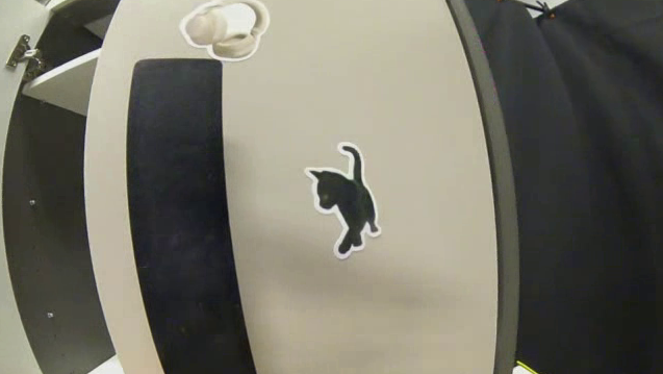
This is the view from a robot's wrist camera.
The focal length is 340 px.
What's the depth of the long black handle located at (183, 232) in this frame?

Depth: 9.9cm.

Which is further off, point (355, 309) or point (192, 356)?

Point (355, 309), by depth.

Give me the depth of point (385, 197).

That's 15.4cm.

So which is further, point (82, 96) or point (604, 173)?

Probably point (604, 173).

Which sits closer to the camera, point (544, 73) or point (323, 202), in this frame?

The closer one is point (323, 202).

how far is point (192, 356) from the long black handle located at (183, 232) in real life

Somewhere around 4.8cm.

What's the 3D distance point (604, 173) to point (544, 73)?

approx 36.1cm

